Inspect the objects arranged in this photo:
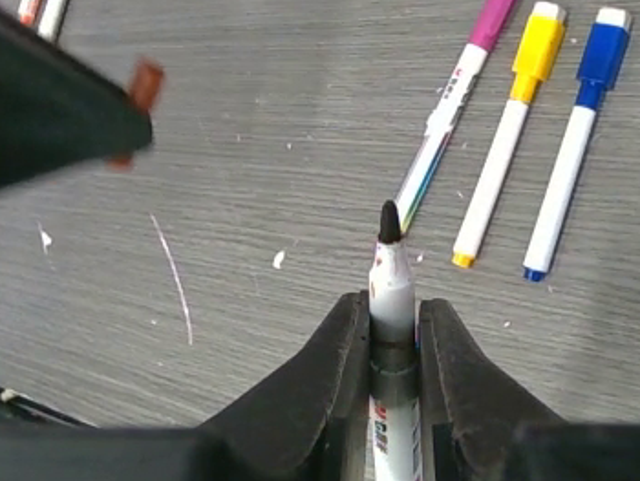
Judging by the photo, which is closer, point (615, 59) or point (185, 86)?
point (615, 59)

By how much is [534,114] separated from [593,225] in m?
0.053

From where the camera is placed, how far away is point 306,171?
0.358m

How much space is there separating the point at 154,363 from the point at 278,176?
0.128m

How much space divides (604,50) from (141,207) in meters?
0.271

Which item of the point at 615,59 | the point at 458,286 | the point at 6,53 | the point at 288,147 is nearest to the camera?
the point at 6,53

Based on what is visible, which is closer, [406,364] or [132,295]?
[406,364]

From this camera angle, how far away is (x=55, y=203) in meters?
0.473

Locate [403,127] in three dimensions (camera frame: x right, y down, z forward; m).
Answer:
(0.038, -0.052, 0.327)

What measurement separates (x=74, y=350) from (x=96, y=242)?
0.066 m

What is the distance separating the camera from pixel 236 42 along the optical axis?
0.393m

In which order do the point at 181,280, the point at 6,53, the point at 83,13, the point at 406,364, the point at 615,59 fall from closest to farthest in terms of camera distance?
the point at 406,364, the point at 6,53, the point at 615,59, the point at 181,280, the point at 83,13

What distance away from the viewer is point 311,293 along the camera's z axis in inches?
13.75

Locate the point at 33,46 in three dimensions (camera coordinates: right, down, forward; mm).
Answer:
(-91, -62, 240)

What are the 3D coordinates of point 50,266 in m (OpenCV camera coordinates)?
(-0.167, 0.016, 0.471)

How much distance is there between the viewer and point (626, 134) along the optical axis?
26.7 cm

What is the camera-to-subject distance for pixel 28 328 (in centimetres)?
47.8

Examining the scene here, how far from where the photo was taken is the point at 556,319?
10.92 inches

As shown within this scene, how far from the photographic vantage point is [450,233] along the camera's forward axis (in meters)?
0.308

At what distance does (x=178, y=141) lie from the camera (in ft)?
1.353

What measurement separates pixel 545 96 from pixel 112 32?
0.285m

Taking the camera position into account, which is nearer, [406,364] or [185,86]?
[406,364]

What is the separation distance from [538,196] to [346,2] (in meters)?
0.141
